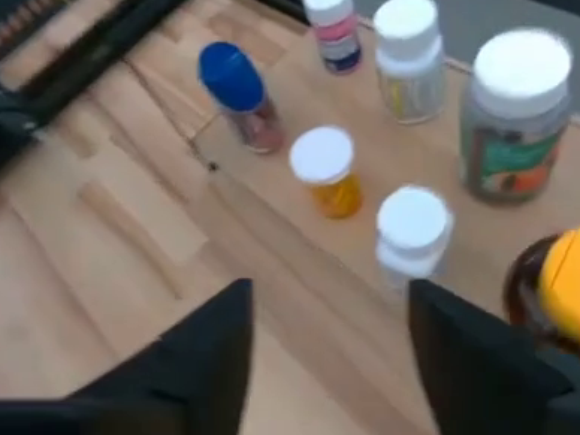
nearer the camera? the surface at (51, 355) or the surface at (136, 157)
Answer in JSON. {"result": "surface at (51, 355)"}
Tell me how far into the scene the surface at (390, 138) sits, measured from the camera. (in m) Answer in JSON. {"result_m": 0.408}
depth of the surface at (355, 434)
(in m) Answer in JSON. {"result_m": 0.354}
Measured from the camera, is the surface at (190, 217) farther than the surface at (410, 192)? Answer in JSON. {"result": true}
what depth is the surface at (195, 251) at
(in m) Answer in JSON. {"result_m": 0.467}
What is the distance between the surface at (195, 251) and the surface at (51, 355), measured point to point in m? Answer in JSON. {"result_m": 0.166}
